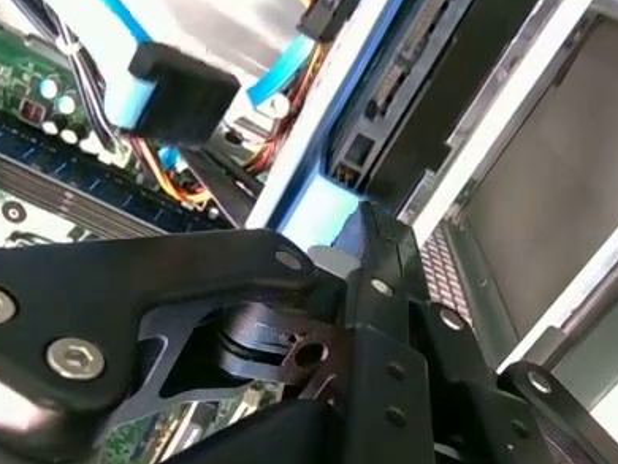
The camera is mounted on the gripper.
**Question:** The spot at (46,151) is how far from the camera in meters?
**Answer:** 0.30 meters

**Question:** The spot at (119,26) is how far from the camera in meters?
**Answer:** 0.10 meters

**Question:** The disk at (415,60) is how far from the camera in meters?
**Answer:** 0.15 meters

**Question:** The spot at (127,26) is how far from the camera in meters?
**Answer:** 0.10 meters

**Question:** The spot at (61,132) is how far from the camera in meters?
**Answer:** 0.30 meters

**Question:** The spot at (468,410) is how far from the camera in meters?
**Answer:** 0.09 meters

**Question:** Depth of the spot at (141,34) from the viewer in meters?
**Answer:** 0.10 meters

